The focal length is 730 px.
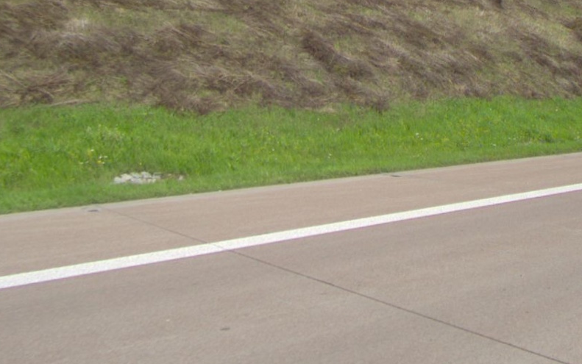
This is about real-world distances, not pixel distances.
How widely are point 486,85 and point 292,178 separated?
13.1 metres

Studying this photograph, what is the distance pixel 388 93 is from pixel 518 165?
7152 mm

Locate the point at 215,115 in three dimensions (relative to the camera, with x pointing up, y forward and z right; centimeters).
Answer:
(135, 1541, -158)

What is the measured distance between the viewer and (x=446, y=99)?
2033cm

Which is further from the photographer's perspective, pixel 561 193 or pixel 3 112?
pixel 3 112

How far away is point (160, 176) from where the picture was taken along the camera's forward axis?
1065cm

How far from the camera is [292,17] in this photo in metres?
20.8

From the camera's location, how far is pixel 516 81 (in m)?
23.4

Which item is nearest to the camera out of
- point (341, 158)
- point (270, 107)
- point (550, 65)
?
point (341, 158)

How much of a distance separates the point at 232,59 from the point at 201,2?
260cm

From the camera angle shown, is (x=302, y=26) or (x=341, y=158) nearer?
(x=341, y=158)

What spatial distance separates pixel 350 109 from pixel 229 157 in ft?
17.2

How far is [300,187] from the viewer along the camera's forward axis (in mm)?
10115

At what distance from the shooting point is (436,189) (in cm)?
983

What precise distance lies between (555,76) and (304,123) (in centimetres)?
1290

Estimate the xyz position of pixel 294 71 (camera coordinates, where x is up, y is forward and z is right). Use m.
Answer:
(2.68, 18.29, 0.10)

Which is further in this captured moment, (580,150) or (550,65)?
(550,65)

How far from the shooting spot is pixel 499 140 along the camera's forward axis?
17.6m

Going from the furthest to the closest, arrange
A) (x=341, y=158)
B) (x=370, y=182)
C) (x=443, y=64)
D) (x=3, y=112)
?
(x=443, y=64) > (x=341, y=158) > (x=3, y=112) > (x=370, y=182)

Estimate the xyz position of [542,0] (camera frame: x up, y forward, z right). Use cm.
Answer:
(802, 3256, 1164)

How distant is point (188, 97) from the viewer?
15559 millimetres

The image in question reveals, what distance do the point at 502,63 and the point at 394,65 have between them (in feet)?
17.9

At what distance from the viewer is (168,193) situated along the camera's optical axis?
9.62 metres
